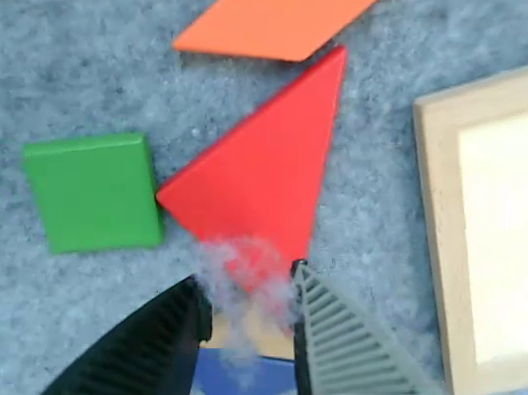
1. Is the breadth of the green square @ <94, 193> smaller than 0.07 meters? Write 1 for yes and 0 for no.
1
2. So how far away from us is the green square @ <94, 193> in this picture (meters)?
Roughly 0.131 meters.
